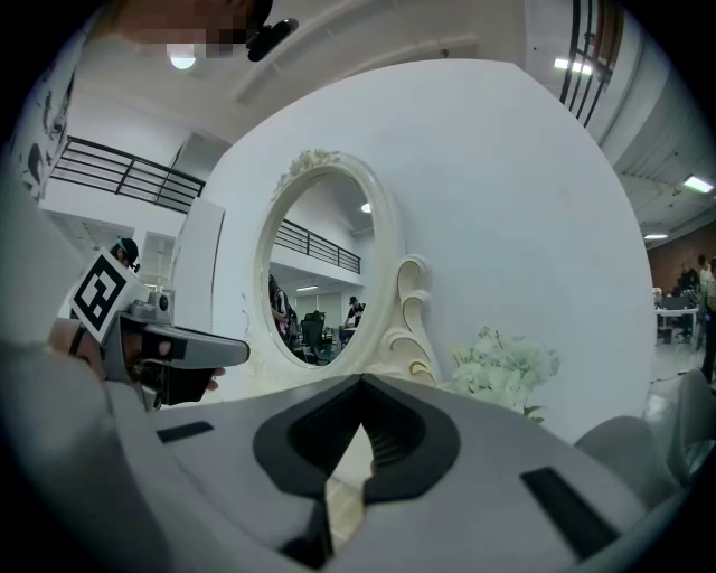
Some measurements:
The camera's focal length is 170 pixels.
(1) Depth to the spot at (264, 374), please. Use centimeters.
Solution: Maybe 48cm.
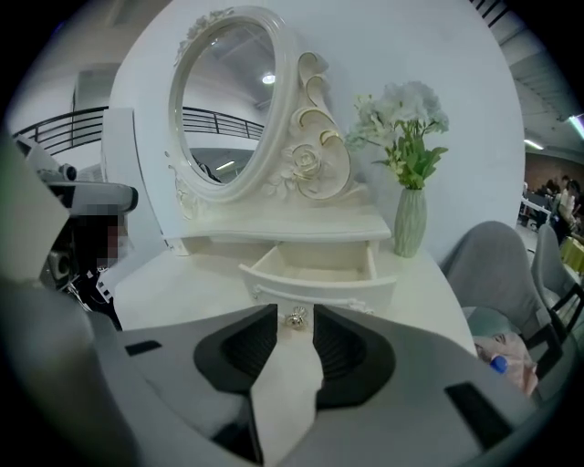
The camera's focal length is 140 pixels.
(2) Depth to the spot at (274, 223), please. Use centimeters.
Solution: Maybe 26cm.
